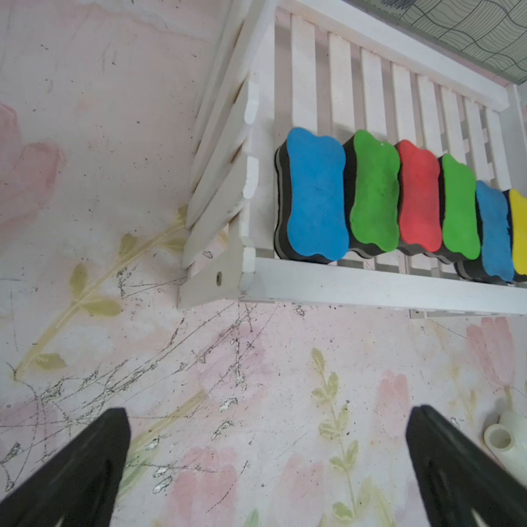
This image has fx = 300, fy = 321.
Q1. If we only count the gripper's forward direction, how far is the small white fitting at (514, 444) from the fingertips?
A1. 15.8 centimetres.

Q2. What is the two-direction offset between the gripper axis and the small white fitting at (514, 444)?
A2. Right 29.5 centimetres and down 26.0 centimetres.

